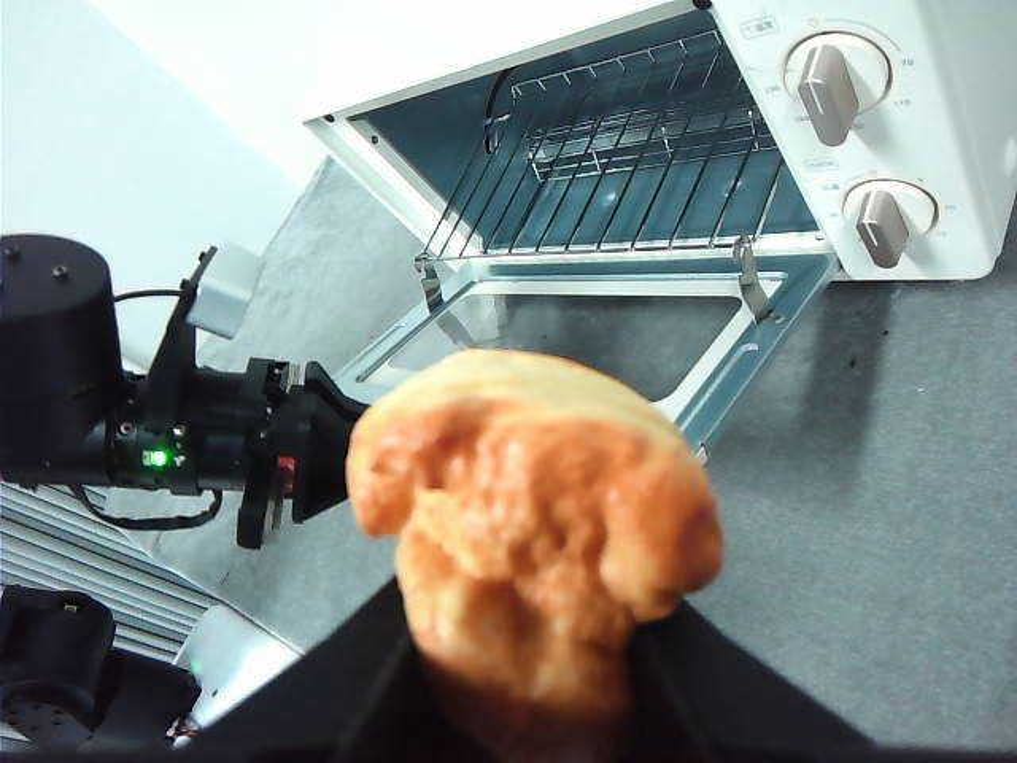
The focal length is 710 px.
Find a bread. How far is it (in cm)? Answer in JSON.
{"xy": [533, 526], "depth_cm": 7.8}
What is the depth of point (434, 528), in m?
0.083
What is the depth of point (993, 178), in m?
0.297
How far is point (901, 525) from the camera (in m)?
0.313
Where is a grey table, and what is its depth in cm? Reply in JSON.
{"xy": [890, 526], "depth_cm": 31.5}
